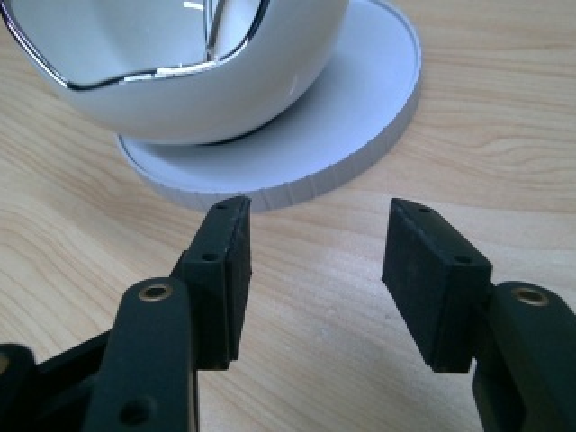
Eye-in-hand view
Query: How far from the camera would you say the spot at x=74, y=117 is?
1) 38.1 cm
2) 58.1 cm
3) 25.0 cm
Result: 3
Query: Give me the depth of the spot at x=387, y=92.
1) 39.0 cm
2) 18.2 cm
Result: 2
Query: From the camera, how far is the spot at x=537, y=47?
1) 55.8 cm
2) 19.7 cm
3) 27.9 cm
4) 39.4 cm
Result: 2
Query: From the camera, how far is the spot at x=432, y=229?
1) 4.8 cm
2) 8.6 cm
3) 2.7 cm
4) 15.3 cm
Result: 2
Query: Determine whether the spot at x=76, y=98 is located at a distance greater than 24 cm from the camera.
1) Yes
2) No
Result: 2
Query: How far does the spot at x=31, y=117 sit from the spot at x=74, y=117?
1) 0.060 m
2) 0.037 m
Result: 2
